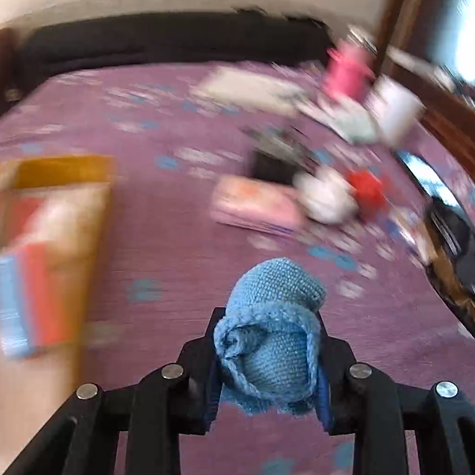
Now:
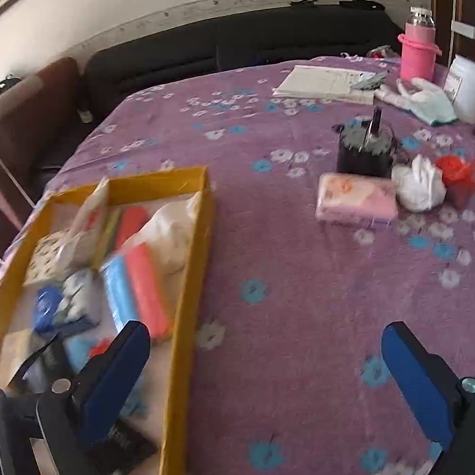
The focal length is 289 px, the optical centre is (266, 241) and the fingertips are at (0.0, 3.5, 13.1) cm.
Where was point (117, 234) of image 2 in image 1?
[18, 220]
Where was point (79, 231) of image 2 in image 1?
out of view
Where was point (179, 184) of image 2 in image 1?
[83, 173]
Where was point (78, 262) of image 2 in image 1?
out of view
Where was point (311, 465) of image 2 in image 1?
out of view
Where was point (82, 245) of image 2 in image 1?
out of view
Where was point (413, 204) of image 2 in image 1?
[317, 213]
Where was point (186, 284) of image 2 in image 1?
[76, 278]
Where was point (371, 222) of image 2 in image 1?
[272, 228]
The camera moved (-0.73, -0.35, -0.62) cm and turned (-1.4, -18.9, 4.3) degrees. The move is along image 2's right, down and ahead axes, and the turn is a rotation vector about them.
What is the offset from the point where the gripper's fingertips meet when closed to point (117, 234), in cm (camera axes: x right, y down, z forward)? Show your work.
Same point in image 1: (18, 220)
Lens distortion: too large to triangulate
Depth: about 26.8 cm
Right of the camera: about -15.3 cm
Down from the camera: about -0.7 cm
From the fingertips = (right, down, depth) - fingertips = (-15.3, -0.7, 26.8) - (0.0, 3.5, 13.1) = (-15.3, -4.2, 13.7) cm
Between the fingers? no
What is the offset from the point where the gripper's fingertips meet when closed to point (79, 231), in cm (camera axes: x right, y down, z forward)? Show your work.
Same point in image 1: out of view, so can't triangulate
Depth: about 24.3 cm
Right of the camera: about -18.6 cm
Down from the camera: about -1.0 cm
From the fingertips = (right, down, depth) - fingertips = (-18.6, -1.0, 24.3) - (0.0, 3.5, 13.1) = (-18.6, -4.5, 11.2) cm
Between the fingers? no
